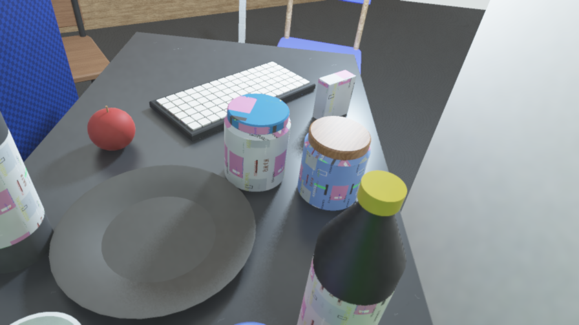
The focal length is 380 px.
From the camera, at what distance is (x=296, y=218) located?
51.3 cm

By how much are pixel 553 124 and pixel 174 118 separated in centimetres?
64.6

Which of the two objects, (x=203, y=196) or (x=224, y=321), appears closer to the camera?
(x=224, y=321)

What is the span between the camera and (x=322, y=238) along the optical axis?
0.28 metres

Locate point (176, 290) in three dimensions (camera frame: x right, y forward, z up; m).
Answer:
(-0.120, 0.402, -0.135)

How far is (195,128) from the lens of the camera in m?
0.62

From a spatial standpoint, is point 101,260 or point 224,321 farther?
point 101,260

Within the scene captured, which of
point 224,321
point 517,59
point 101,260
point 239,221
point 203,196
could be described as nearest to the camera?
point 224,321

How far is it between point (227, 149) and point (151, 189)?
0.378 feet

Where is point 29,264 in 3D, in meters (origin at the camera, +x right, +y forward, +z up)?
(-0.285, 0.417, -0.111)

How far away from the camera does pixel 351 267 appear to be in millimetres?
263

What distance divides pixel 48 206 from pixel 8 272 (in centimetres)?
9.9

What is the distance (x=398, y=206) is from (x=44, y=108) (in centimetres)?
94.4

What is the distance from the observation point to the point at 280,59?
89.1cm

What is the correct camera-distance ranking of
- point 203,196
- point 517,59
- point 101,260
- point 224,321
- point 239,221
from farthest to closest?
point 517,59
point 203,196
point 239,221
point 101,260
point 224,321

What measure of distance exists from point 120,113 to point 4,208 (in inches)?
8.99

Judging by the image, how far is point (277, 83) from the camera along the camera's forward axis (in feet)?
2.51

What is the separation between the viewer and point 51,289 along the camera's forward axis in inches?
15.77

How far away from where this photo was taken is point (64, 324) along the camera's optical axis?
10.79 inches

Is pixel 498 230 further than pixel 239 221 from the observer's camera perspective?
Yes

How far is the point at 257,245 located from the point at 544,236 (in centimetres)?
50.9

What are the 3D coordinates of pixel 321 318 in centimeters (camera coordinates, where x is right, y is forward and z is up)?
(2.6, 30.6, -12.6)

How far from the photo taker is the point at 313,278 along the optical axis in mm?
299
